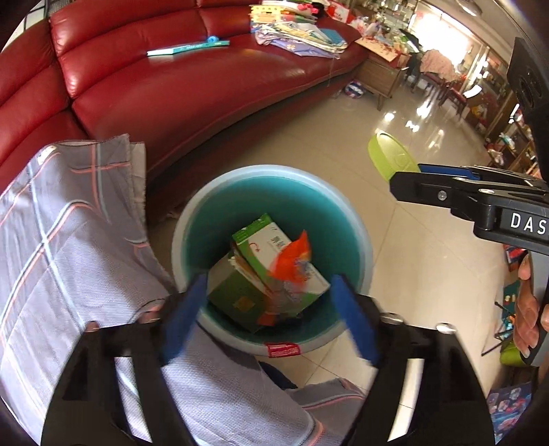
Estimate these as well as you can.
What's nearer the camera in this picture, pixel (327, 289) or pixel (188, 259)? pixel (188, 259)
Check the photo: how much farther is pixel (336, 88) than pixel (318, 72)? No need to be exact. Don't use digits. thirteen inches
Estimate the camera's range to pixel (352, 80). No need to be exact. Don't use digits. forty-eight inches
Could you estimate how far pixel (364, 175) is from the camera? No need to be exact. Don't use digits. thirty-seven inches
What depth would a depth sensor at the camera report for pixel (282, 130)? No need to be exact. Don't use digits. forty inches
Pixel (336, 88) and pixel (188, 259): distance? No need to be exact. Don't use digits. fifty-one inches
